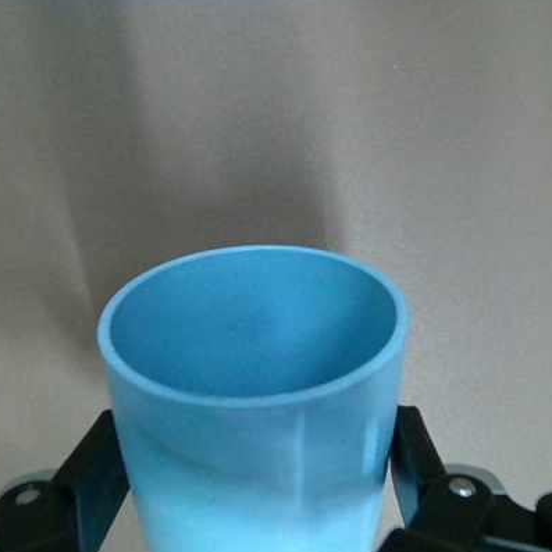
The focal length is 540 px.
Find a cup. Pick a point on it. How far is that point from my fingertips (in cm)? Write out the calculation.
Where the fingertips would meet: pixel (261, 426), depth ≈ 16.4 cm
Cup: pixel (252, 359), depth ≈ 18.2 cm
Ahead = object depth - fingertip depth = 18.2 - 16.4 = 1.8 cm
Right of the fingertips ≈ -0.4 cm
Down from the fingertips ≈ -1.6 cm
Distance = √(ahead² + right² + down²) = √(1.8² + (-0.4)² + (-1.6)²) = 2.4 cm
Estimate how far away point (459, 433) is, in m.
0.210
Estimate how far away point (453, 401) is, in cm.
20.7
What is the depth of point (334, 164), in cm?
18.2
